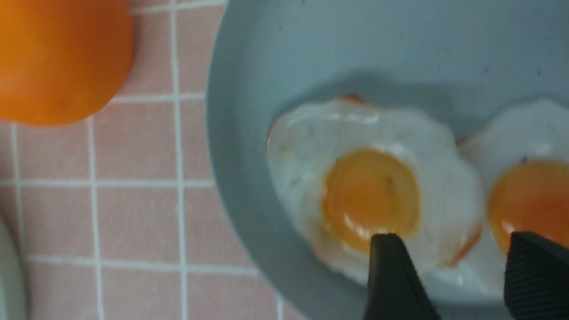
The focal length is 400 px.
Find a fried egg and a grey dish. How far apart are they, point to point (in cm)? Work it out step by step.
Fried egg: at (372, 176), depth ~ 15.7 cm
Grey dish: at (459, 58), depth ~ 15.7 cm
Gap in the image plane ~ 5.7 cm
Depth gap = 15.7 - 15.7 = 0.0 cm
Distance = sqrt(gap in the image plane**2 + depth gap**2) = sqrt(5.7**2 + 0.0**2) = 5.7 cm
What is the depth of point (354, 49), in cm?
16.7
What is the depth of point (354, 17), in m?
0.166
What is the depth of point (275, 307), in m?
0.186
